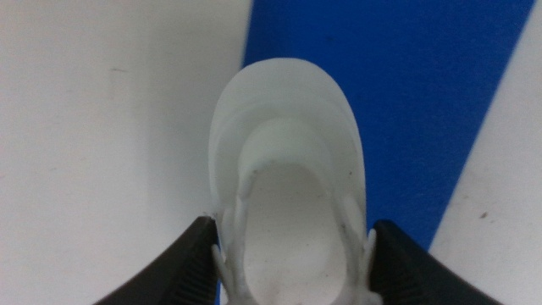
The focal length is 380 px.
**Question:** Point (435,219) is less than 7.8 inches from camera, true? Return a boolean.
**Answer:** true

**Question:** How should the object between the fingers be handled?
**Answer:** Keep a steady, gentle grip on it so that it doesn't slip or get squashed.

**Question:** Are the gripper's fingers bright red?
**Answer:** No, they're black.

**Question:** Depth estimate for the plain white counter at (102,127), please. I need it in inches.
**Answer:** 6.3 inches

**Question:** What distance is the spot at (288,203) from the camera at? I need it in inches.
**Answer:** 5.1 inches

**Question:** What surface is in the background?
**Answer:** It's a pale, whitish surface with a wide blue band across it.

